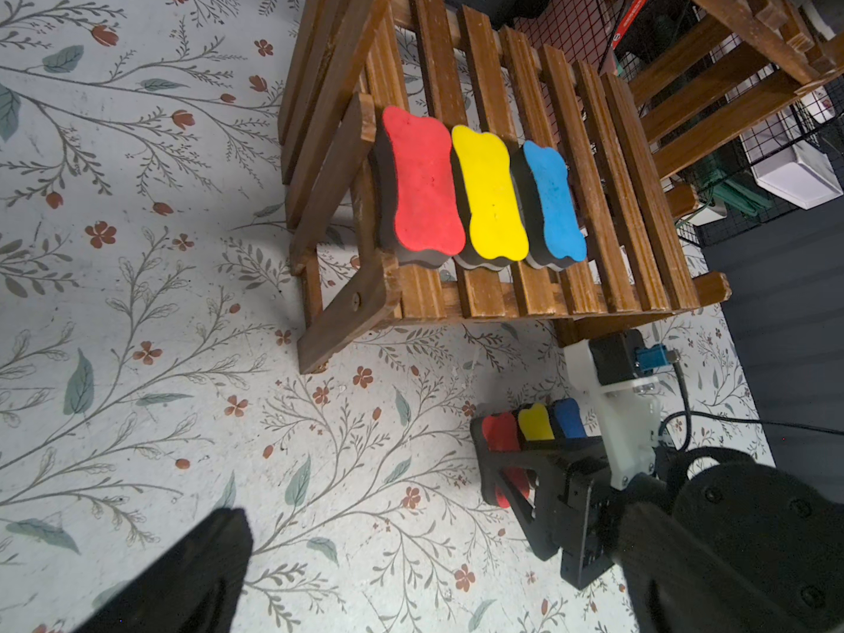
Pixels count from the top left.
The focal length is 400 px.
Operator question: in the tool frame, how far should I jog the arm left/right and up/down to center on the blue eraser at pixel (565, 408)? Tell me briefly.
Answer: You'd move 5.2 in right and 6.8 in down.
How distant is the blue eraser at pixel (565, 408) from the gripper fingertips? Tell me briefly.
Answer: I estimate 12.6 in.
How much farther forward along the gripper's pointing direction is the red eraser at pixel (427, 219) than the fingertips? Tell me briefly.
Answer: Roughly 4.3 in.
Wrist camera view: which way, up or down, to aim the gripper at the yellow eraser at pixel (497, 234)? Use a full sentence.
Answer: Go up to aim at the yellow eraser at pixel (497, 234).
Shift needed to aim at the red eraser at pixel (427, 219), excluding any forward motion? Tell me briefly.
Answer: Jog 0.0 in left and 1.5 in up.
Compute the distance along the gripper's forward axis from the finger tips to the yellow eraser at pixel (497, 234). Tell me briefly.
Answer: Looks like 5.1 in.
